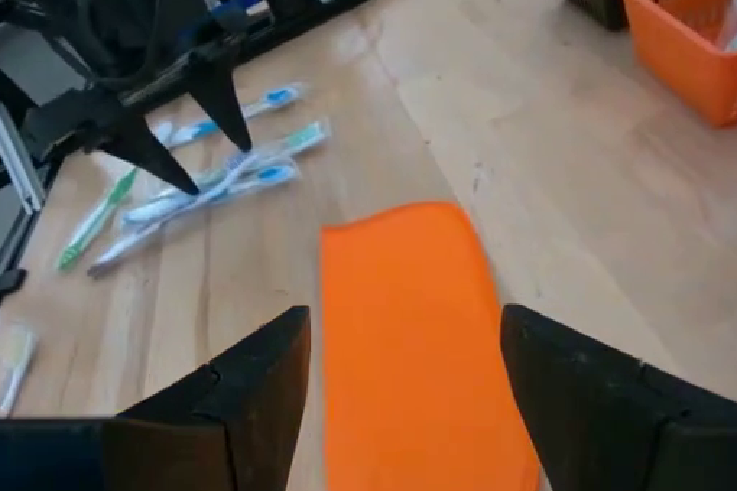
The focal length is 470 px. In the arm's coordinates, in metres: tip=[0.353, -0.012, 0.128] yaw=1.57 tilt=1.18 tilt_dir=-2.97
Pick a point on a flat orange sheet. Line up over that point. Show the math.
Flat orange sheet: pixel (416, 328)
Spot straight below the gripper: (503, 484)
Error right in the picture: about -0.028 m
Error up in the picture: about 0.081 m
Picture right, in the arm's axes = (cos(yaw), sin(yaw)) = (cos(1.57), sin(1.57)) = (0.001, 1.000)
Picture up, in the arm's axes = (-sin(yaw), cos(yaw)) = (-1.000, 0.001)
Move = error right * picture right + error up * picture up = -0.028 * (0.001, 1.000) + 0.081 * (-1.000, 0.001) = (-0.081, -0.028) m
Goal = tip + move = (0.353, -0.012) + (-0.081, -0.028) = (0.272, -0.040) m
Length of the move = sqrt((-0.081)^2 + (-0.028)^2) = 0.086 m
Lined up before moving (within 0.02 m)? 0.086 >= 0.02, so no
